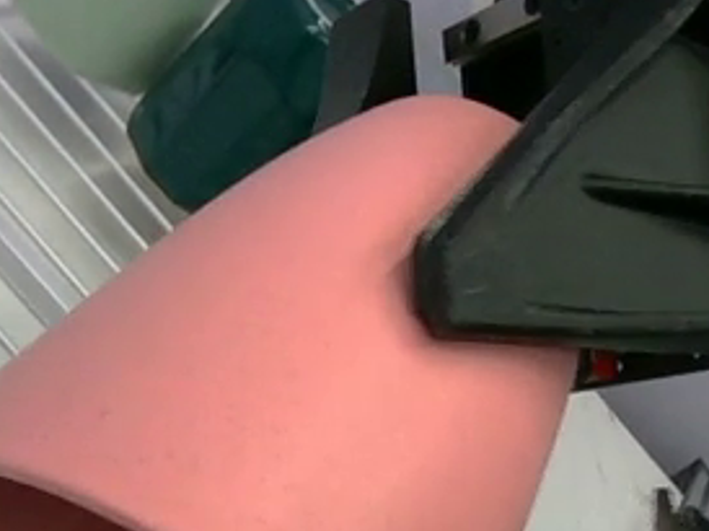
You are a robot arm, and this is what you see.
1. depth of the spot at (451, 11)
0.796 m
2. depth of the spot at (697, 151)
0.172 m
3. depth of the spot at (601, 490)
0.689 m
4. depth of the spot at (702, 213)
0.165 m
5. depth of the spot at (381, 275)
0.133 m
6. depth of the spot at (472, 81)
0.256 m
